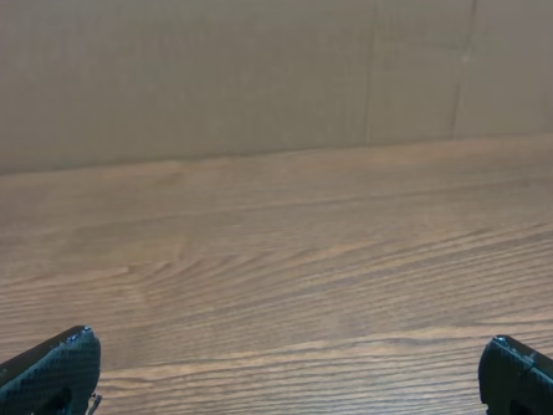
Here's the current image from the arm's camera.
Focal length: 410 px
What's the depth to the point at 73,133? 58.2 cm
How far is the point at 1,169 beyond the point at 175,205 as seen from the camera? 10.6 cm
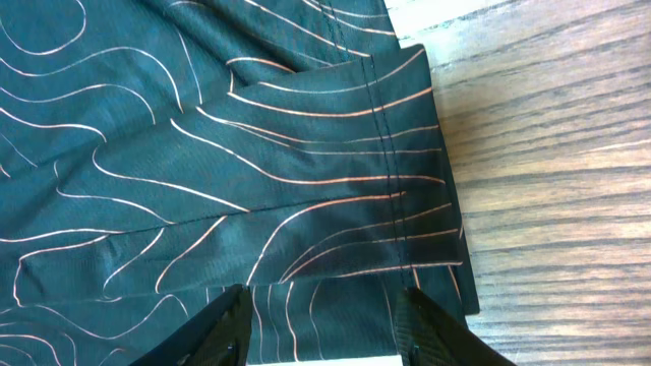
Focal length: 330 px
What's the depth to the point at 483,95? 11.1 cm
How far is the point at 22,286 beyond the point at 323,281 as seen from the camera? 4.3 cm
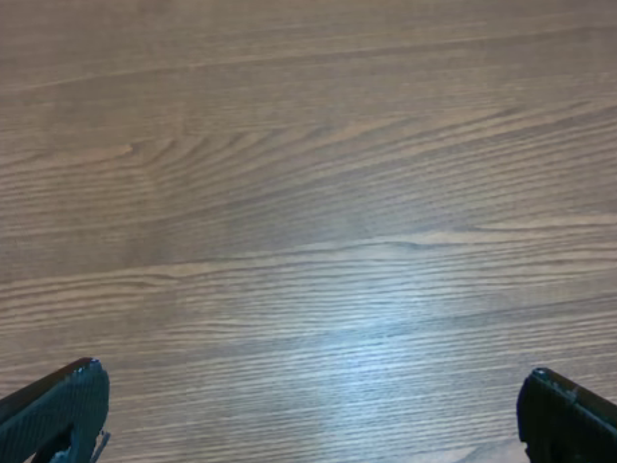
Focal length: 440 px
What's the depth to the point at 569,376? 31.5 cm
